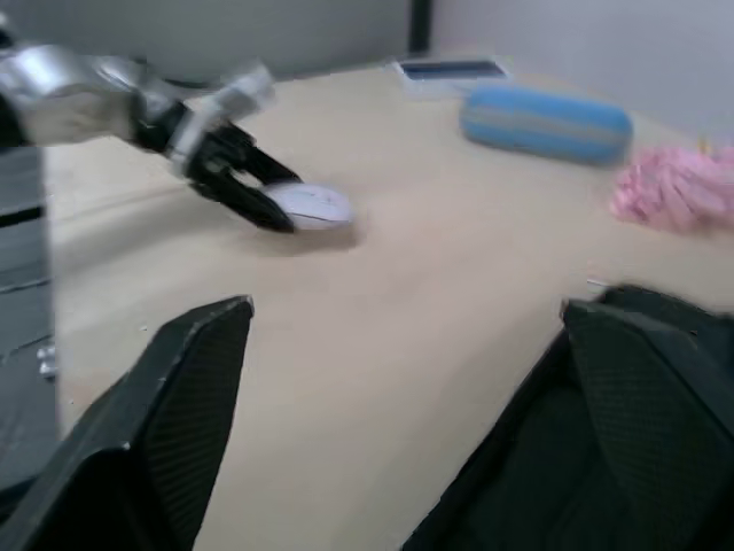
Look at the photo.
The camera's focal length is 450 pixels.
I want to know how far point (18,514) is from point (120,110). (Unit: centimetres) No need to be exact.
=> 37 cm.
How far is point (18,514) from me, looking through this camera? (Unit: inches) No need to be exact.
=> 2 in.
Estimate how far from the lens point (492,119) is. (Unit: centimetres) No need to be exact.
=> 53 cm.
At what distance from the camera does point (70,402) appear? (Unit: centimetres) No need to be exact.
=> 27 cm.
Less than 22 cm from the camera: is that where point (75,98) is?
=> No.
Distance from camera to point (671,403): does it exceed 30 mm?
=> Yes.
